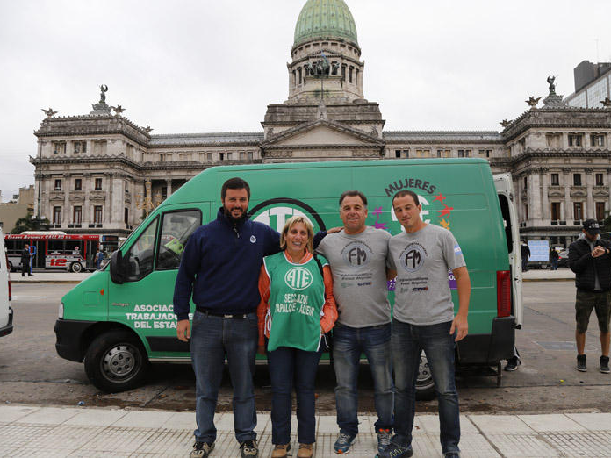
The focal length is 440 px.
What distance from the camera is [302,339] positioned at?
359 centimetres

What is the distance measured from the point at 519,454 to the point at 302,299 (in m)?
2.29

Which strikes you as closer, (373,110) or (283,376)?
(283,376)

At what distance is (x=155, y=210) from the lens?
5858mm

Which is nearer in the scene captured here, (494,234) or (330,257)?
(330,257)

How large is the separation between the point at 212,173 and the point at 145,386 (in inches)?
122

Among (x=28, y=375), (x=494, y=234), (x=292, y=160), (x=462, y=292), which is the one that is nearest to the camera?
(x=462, y=292)

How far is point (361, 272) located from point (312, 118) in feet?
193

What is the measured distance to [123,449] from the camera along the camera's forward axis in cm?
396

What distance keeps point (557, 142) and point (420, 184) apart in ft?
219

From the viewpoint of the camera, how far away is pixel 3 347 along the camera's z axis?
8.72 meters

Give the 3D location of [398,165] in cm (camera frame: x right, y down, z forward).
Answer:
(120, -82, 570)

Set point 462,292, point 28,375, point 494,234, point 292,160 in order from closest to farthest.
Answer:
point 462,292
point 494,234
point 28,375
point 292,160

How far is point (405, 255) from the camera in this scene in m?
3.71

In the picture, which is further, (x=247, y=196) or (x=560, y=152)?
(x=560, y=152)

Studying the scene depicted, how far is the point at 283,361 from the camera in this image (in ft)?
12.0

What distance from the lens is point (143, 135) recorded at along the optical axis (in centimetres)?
6975

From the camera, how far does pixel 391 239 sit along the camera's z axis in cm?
388

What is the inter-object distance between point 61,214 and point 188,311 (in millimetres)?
69464

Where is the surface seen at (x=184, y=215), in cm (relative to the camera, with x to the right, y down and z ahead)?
(-157, -18, 578)

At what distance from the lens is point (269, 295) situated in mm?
3820

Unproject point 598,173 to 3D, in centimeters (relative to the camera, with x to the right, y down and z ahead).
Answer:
(4123, -785, 6172)

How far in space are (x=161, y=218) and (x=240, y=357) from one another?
270cm
